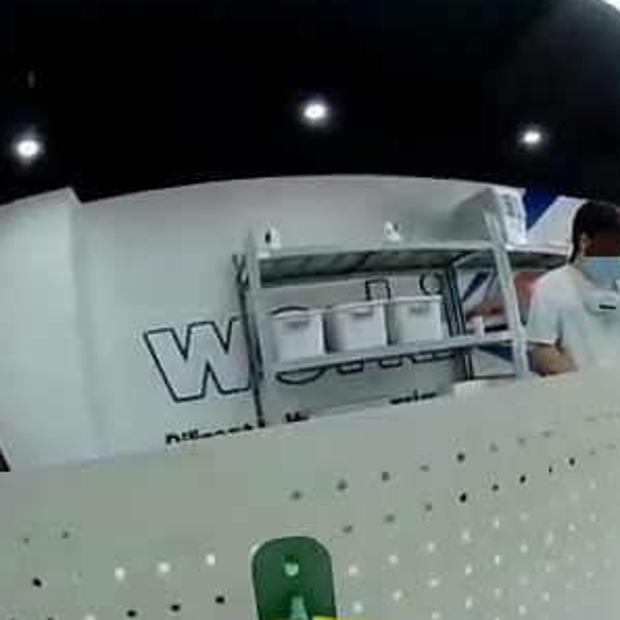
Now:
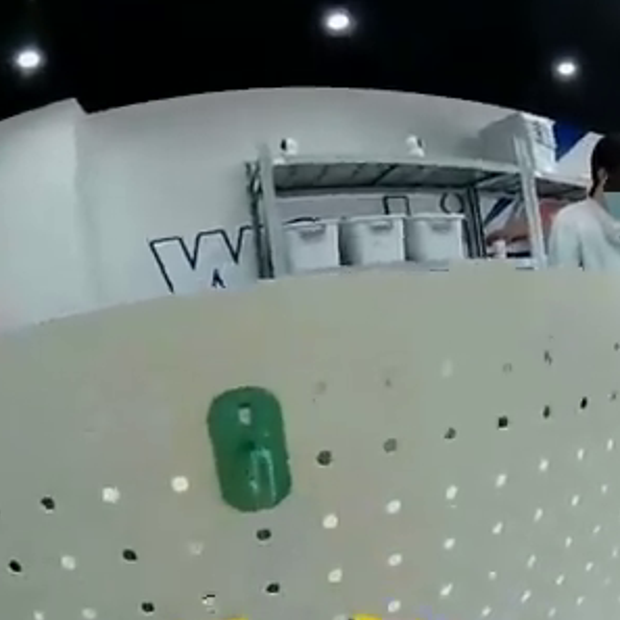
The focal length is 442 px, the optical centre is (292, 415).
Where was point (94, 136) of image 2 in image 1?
[89, 226]
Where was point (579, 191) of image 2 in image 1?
[553, 258]
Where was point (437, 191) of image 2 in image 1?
[416, 272]
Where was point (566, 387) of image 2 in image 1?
[506, 467]
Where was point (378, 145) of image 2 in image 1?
[357, 233]
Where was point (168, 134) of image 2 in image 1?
[158, 226]
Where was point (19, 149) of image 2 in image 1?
[18, 236]
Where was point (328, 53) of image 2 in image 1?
[305, 139]
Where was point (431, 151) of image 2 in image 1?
[407, 234]
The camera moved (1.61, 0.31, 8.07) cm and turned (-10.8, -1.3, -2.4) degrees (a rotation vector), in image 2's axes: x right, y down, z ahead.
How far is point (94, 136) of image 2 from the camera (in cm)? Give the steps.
In image 1: (89, 226)
Lens distortion: too large to triangulate
Depth by eye ≈ 210.9 cm
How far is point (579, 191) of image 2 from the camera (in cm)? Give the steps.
In image 1: (553, 258)
Lens distortion: too large to triangulate
Depth by eye ≈ 227.9 cm
